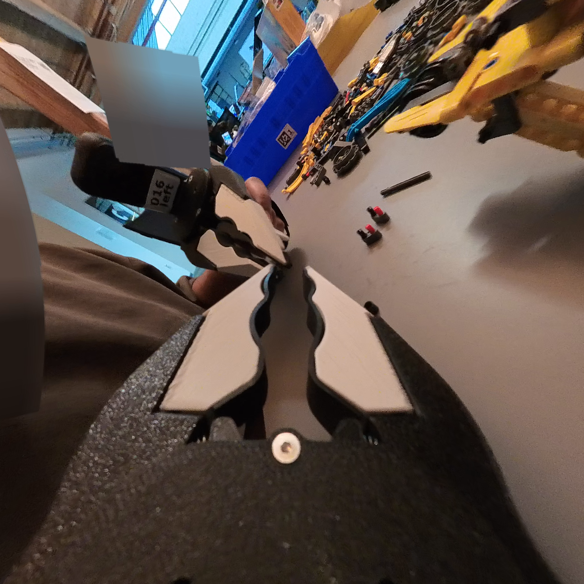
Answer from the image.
How far is it from the black axle at (406, 184) over to point (188, 32), in m? Just the number.
6.677
Could you check if the black axle at (406, 184) is closer to the camera than 0.4m? Yes or no?
yes
How far is it from point (579, 198) over to point (251, 292), in m? Just the number.
0.163
Distance between point (425, 226) and point (33, 158) please
I need it in m. Just the number.
5.472
